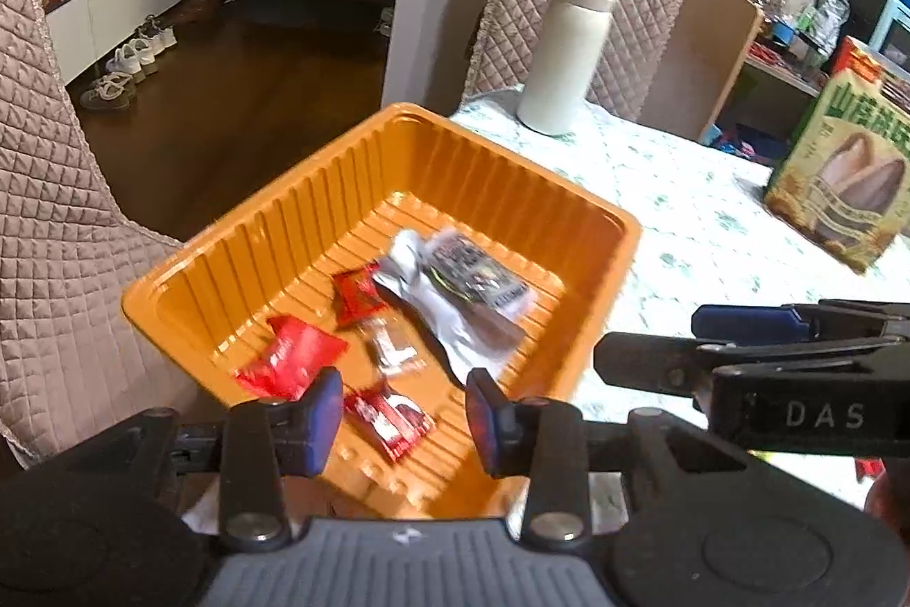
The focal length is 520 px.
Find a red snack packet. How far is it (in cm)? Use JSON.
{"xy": [386, 415], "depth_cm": 26.9}
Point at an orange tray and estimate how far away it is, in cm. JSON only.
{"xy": [406, 168], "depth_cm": 41.0}
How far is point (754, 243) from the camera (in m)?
0.462
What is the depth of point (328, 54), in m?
2.176
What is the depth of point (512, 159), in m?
0.371
